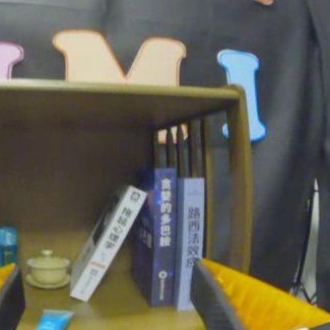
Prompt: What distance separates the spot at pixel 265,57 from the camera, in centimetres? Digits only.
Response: 105.7

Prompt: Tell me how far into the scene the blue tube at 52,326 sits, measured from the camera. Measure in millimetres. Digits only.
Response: 384

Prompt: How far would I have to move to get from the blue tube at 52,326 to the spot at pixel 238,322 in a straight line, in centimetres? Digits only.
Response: 38.6

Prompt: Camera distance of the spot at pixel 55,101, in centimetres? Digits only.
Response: 41.8

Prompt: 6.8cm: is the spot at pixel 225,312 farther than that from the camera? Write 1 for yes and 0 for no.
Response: 1

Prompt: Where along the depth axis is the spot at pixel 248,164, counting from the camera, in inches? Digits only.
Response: 17.4

